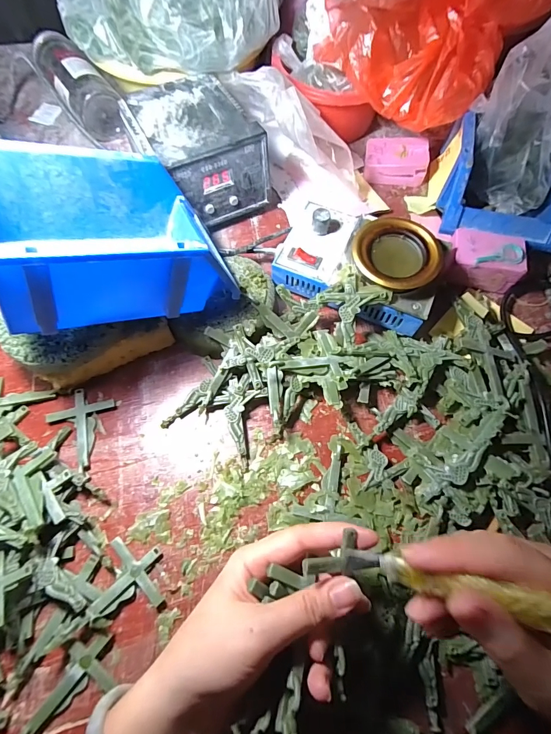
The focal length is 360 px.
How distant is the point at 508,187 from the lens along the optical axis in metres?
0.382

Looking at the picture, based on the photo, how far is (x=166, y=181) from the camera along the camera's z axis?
1.058 ft

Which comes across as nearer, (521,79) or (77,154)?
(77,154)

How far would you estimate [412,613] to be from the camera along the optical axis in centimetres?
19.0

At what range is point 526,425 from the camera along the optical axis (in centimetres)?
30.6

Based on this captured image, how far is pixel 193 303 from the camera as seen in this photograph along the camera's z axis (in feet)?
1.046

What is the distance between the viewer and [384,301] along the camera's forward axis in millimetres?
324

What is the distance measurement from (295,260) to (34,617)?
352mm

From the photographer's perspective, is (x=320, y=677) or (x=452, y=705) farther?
(x=452, y=705)

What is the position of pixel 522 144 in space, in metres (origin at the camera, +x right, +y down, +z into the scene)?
(0.239, -0.215, 0.353)

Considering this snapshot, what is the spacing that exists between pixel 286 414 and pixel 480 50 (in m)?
0.408

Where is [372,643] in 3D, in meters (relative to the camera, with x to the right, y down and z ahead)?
(0.068, 0.194, 0.256)

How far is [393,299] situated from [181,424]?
0.725 feet

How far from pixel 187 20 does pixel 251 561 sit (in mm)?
483

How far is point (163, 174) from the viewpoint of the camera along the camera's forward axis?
31.6 centimetres

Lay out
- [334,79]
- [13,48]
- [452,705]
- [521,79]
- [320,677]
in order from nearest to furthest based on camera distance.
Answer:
1. [320,677]
2. [452,705]
3. [521,79]
4. [334,79]
5. [13,48]

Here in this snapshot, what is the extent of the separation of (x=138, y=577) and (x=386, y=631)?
0.599ft

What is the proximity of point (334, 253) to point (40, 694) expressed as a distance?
411mm

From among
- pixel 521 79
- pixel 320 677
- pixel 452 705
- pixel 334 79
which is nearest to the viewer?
pixel 320 677

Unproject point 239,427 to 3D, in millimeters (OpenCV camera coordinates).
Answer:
(-31, 52, 316)

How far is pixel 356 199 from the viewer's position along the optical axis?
42.5 centimetres

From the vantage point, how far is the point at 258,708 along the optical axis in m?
0.201
